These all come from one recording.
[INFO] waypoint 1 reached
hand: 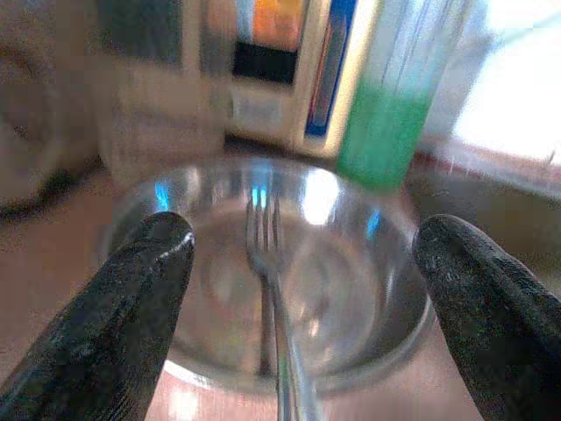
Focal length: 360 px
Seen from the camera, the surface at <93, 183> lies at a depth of 23.7cm.
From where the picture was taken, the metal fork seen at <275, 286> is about 18.7cm away.
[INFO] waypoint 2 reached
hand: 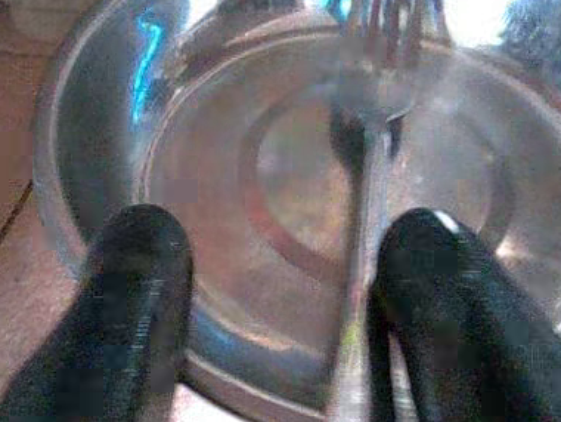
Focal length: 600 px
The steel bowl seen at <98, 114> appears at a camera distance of 16.2cm.
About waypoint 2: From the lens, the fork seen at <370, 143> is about 18.7cm away.
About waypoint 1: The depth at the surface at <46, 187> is 21.0cm.
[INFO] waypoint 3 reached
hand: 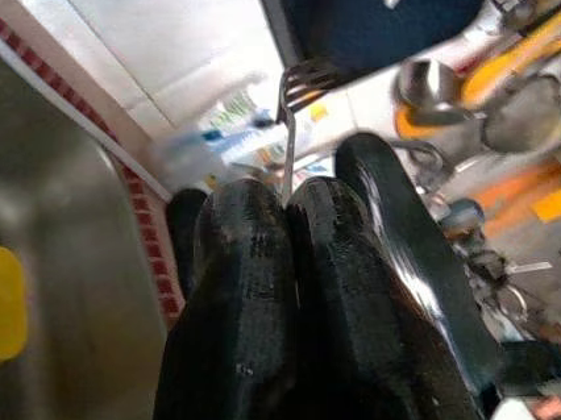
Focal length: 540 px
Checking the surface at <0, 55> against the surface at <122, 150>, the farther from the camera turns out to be the surface at <122, 150>.
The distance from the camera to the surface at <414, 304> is 6.7cm.
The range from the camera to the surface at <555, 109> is 92.2cm.
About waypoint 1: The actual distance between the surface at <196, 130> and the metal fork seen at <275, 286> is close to 12.5cm.
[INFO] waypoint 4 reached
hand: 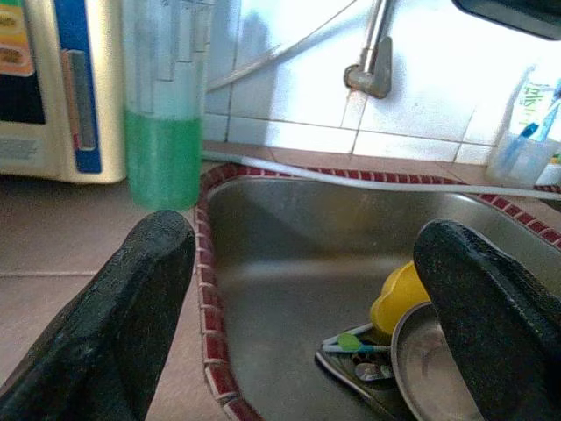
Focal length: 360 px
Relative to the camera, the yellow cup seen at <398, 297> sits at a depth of 40.6cm.
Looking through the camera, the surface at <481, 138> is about 57.5cm away.
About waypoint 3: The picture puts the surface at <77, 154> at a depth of 50.7cm.
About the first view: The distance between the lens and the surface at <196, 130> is 24.4cm.
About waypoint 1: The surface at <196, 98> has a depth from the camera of 23.4cm.
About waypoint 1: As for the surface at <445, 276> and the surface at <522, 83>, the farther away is the surface at <522, 83>.
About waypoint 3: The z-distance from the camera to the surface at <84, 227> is 51.9cm.
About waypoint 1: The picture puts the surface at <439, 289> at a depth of 8.7cm.
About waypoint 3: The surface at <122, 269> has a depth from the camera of 49.9cm.
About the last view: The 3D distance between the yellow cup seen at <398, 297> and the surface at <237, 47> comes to 35.2cm.
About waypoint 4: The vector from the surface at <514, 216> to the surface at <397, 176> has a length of 15.5cm.
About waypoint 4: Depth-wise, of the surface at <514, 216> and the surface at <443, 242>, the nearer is the surface at <443, 242>.
